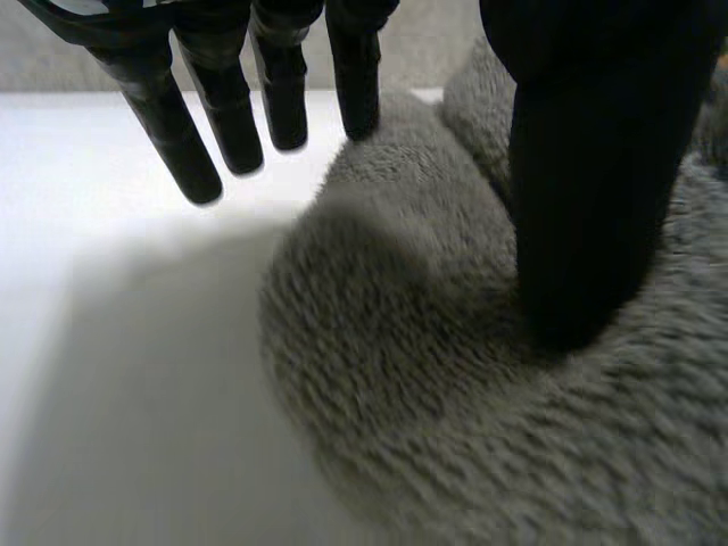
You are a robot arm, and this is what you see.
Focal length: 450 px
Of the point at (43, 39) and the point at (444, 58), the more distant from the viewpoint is the point at (444, 58).
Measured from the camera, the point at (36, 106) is 50 centimetres away.
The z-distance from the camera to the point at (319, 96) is 70 centimetres.
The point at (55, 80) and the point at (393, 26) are 51 centimetres apart.
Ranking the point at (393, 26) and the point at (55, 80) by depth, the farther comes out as the point at (393, 26).
